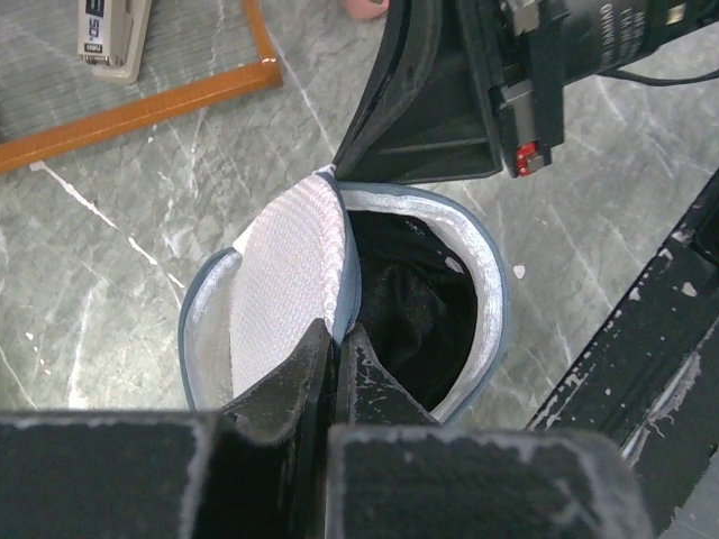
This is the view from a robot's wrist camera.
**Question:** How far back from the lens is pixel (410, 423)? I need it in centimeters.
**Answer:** Roughly 7.5cm.

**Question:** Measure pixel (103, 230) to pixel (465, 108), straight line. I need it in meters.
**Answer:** Roughly 0.298m.

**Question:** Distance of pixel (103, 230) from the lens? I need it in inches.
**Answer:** Roughly 14.6in.

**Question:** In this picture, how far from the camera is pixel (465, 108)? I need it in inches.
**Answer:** Roughly 7.8in.

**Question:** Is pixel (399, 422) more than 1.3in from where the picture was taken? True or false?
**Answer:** True.

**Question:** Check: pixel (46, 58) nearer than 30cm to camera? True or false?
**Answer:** False.

